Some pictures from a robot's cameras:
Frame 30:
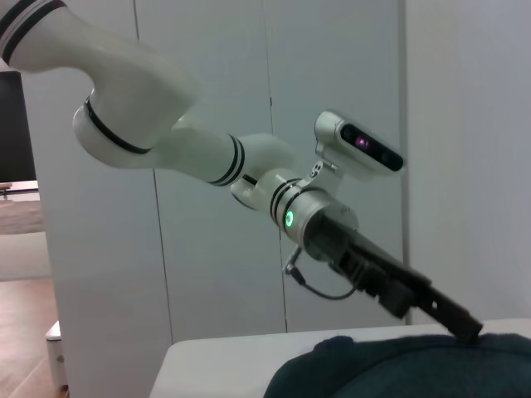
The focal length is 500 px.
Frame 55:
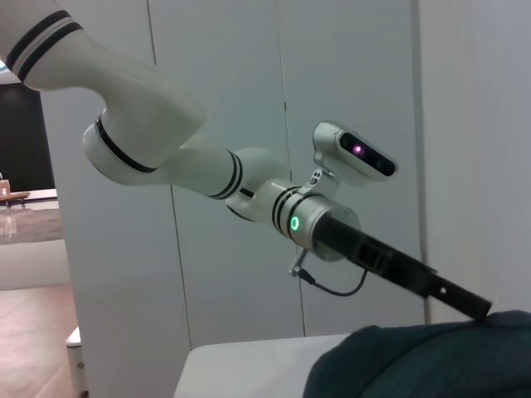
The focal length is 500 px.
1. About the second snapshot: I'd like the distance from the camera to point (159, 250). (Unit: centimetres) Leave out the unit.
142
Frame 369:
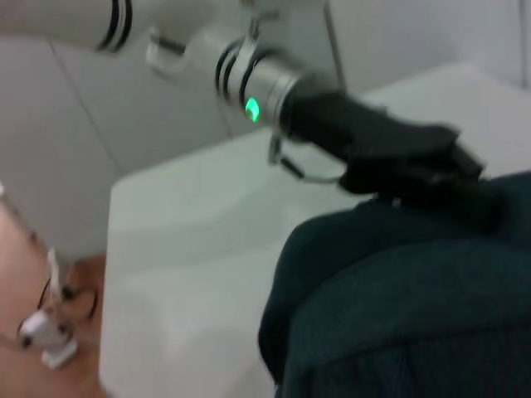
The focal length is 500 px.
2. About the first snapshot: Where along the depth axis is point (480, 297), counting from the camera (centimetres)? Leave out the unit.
97
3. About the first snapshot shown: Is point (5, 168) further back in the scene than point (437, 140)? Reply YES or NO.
YES
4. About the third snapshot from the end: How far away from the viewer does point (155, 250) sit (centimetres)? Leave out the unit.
142
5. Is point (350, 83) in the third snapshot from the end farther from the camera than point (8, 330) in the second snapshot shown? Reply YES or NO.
NO
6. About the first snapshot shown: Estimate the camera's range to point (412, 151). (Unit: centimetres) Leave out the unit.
121
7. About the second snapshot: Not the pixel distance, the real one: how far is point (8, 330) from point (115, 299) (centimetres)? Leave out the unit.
148
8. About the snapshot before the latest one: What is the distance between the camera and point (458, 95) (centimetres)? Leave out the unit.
99
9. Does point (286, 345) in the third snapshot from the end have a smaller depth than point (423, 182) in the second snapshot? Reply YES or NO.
YES
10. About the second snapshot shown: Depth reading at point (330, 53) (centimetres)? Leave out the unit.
123
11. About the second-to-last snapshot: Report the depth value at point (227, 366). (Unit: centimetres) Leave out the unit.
72
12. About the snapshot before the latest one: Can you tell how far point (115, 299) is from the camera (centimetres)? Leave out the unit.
147
